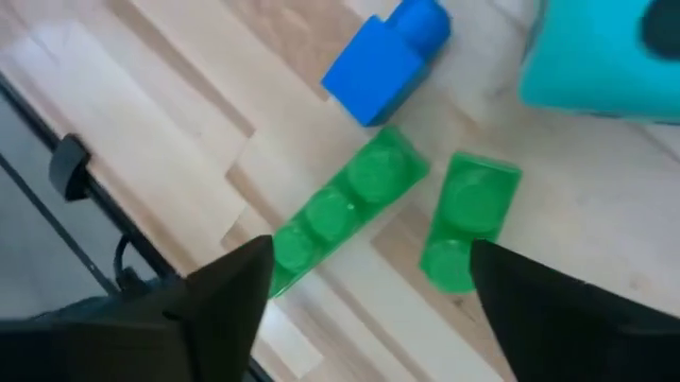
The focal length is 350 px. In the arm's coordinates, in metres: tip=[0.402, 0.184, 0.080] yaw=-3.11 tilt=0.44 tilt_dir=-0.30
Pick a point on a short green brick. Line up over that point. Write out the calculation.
Short green brick: at (468, 216)
Spot straight below the gripper: (425, 194)
Gap right in the picture ~ 0.024 m
Gap up in the picture ~ 0.001 m
Picture right, in the arm's axes = (cos(yaw), sin(yaw)) = (cos(-3.11), sin(-3.11)) = (-1.000, -0.032)
Picture up, in the arm's axes = (-sin(yaw), cos(yaw)) = (0.032, -1.000)
Move = gap right * picture right + gap up * picture up = 0.024 * (-1.000, -0.032) + 0.001 * (0.032, -1.000) = (-0.024, -0.002) m
Goal = tip + move = (0.402, 0.184) + (-0.024, -0.002) = (0.378, 0.182) m
Distance to move = sqrt((-0.024)**2 + (-0.002)**2) = 0.024 m
Lined up before moving (within 0.02 m)? 0.024 >= 0.02, so no
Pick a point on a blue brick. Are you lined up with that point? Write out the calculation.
Blue brick: at (385, 57)
Spot straight below the gripper: (425, 194)
Gap right in the picture ~ -0.014 m
Gap up in the picture ~ 0.066 m
Picture right, in the arm's axes = (cos(yaw), sin(yaw)) = (cos(-3.11), sin(-3.11)) = (-1.000, -0.032)
Picture up, in the arm's axes = (-sin(yaw), cos(yaw)) = (0.032, -1.000)
Move = gap right * picture right + gap up * picture up = -0.014 * (-1.000, -0.032) + 0.066 * (0.032, -1.000) = (0.016, -0.066) m
Goal = tip + move = (0.402, 0.184) + (0.016, -0.066) = (0.418, 0.118) m
Distance to move = sqrt(0.016**2 + (-0.066)**2) = 0.068 m
Lined up (within 0.02 m)? 0.068 >= 0.02, so no
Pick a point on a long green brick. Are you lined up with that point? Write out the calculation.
Long green brick: at (340, 213)
Spot straight below the gripper: (425, 194)
Gap right in the picture ~ -0.033 m
Gap up in the picture ~ -0.004 m
Picture right, in the arm's axes = (cos(yaw), sin(yaw)) = (cos(-3.11), sin(-3.11)) = (-1.000, -0.032)
Picture up, in the arm's axes = (-sin(yaw), cos(yaw)) = (0.032, -1.000)
Move = gap right * picture right + gap up * picture up = -0.033 * (-1.000, -0.032) + (-0.004) * (0.032, -1.000) = (0.033, 0.005) m
Goal = tip + move = (0.402, 0.184) + (0.033, 0.005) = (0.435, 0.189) m
Distance to move = sqrt(0.033**2 + 0.005**2) = 0.033 m
Lined up (within 0.02 m)? 0.033 >= 0.02, so no
